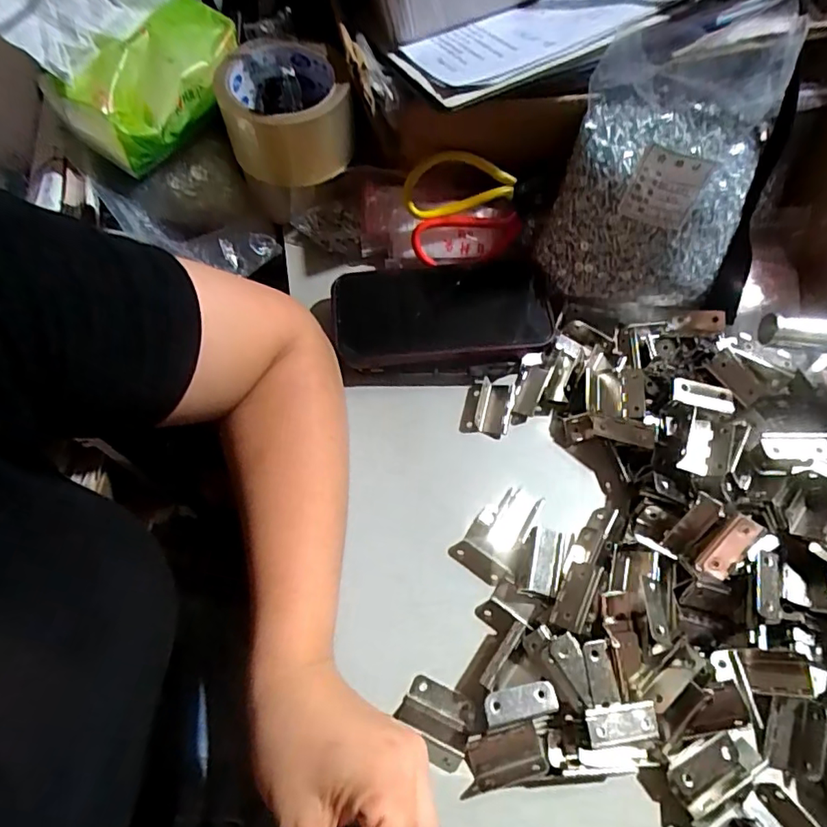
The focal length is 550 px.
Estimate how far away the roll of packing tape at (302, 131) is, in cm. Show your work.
Edges: (285, 39), (285, 188)
Actual span: about 11.2 cm
Span in the image = 188 - 39 = 149 px
Depth = focal length * actual span / span in the image = 550 * 11.2 / 149 = 41.3 cm
